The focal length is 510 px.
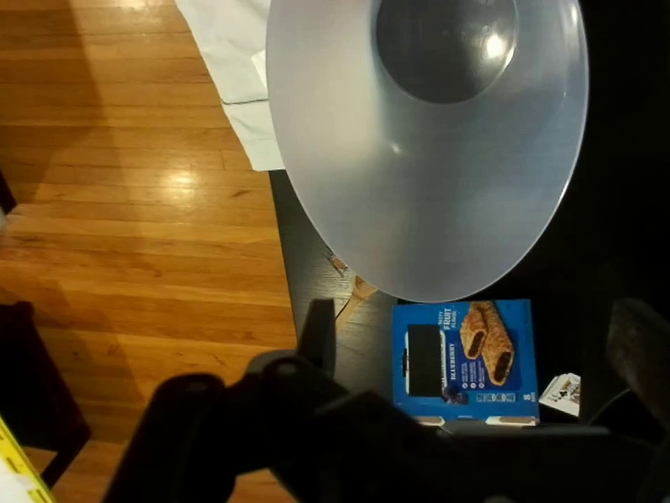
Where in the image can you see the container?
[431,203]

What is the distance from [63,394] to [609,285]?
2339 millimetres

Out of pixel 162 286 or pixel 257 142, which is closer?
pixel 257 142

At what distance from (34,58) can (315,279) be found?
4.185 ft

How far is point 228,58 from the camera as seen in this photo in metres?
0.628

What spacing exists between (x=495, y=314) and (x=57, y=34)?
1442 millimetres

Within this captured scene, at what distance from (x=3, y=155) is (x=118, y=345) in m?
0.804

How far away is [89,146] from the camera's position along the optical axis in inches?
65.43

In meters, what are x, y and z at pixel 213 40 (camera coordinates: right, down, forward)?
(-0.141, -0.248, 0.619)

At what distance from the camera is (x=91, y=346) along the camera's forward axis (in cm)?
216.2

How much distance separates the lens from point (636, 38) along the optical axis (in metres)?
0.523

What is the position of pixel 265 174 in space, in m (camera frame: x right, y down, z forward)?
(-0.207, -0.233, 1.567)

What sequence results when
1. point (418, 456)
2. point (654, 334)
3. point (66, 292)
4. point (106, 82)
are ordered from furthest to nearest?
1. point (66, 292)
2. point (106, 82)
3. point (654, 334)
4. point (418, 456)

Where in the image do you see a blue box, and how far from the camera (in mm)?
(466,356), 702 mm

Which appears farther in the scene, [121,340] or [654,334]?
[121,340]

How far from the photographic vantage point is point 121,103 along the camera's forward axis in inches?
61.19

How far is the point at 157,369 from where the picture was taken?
2.144 m

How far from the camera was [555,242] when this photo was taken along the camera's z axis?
66.8 cm

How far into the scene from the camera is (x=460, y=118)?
1.812 ft
